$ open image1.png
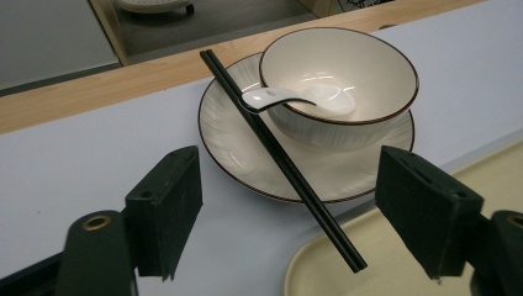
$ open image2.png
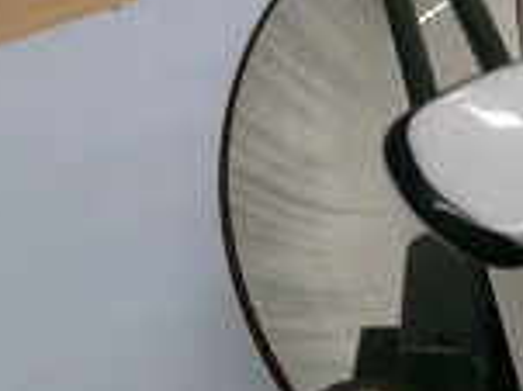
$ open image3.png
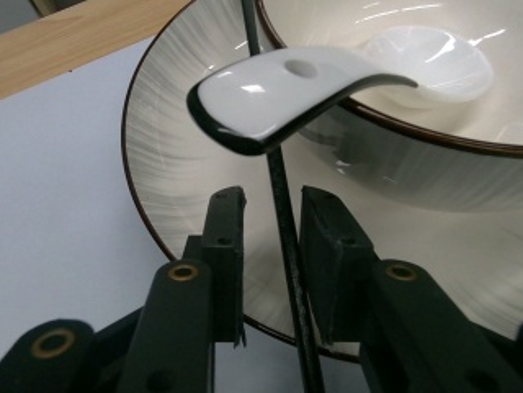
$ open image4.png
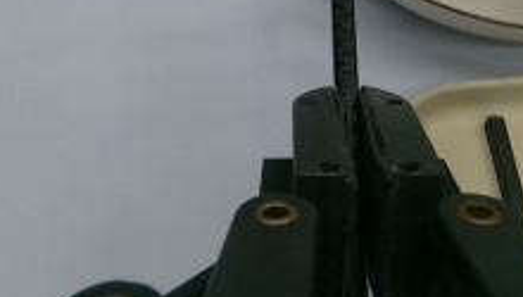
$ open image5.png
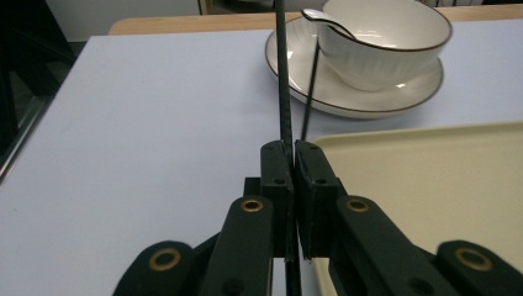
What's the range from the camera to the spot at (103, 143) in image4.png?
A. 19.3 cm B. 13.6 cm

A

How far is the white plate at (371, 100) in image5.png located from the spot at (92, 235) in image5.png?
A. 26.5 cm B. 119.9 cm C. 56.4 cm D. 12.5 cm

A

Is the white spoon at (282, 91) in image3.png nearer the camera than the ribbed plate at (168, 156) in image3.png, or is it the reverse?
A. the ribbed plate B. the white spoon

B

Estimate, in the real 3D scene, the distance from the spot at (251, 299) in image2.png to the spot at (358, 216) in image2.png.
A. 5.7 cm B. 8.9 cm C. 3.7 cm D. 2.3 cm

C

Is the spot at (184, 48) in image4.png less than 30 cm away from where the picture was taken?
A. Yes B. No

A

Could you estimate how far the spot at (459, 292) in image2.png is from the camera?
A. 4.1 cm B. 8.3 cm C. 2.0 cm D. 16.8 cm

B

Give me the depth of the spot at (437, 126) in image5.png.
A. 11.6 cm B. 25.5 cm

B

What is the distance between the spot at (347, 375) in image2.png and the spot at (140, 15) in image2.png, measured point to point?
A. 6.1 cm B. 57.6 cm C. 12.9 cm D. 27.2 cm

C

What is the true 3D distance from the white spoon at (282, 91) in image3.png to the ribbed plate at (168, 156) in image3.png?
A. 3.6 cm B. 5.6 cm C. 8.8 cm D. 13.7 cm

C

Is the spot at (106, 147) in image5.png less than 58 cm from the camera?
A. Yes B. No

A

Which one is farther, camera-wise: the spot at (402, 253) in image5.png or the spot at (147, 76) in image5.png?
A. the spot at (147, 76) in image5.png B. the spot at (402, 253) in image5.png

A

